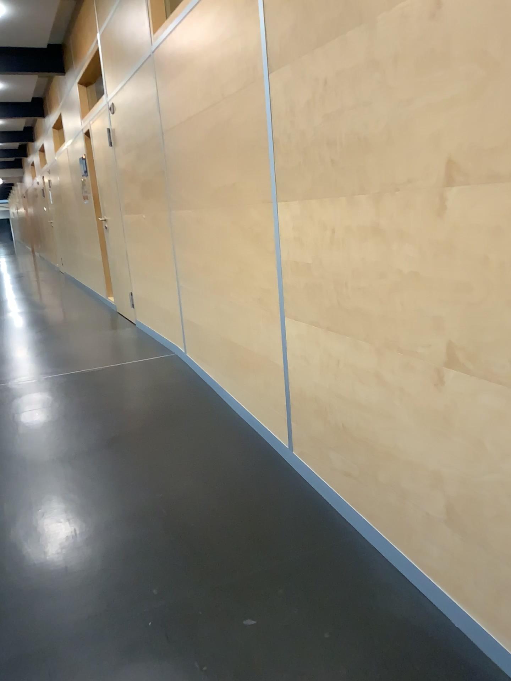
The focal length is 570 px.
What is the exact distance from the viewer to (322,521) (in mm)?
2258

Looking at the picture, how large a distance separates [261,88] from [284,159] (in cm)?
37

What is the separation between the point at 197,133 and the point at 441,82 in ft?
6.49

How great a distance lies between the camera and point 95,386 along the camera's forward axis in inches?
149

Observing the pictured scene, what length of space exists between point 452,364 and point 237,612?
1035 mm

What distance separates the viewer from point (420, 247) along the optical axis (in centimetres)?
163

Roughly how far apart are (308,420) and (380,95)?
135 cm

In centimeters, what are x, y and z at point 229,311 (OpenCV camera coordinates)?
(-14, -12, 317)

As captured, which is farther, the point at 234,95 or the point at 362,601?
the point at 234,95

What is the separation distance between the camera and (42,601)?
188 centimetres

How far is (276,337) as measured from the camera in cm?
264

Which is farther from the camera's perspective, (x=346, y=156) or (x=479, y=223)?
(x=346, y=156)

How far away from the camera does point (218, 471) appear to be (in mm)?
2664

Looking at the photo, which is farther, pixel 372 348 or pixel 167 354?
pixel 167 354

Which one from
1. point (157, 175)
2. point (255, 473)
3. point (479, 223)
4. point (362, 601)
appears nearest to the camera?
point (479, 223)

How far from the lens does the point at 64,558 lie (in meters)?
2.08

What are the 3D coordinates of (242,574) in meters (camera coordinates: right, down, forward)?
(-0.04, 0.84, 1.98)

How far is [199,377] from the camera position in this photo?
3.84m

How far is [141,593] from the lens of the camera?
1.90 metres

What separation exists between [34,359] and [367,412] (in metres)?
3.15

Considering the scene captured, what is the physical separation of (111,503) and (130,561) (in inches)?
16.4

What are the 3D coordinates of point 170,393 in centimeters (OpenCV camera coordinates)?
(-53, 39, 359)

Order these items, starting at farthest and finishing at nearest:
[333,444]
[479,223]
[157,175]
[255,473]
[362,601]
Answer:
[157,175]
[255,473]
[333,444]
[362,601]
[479,223]
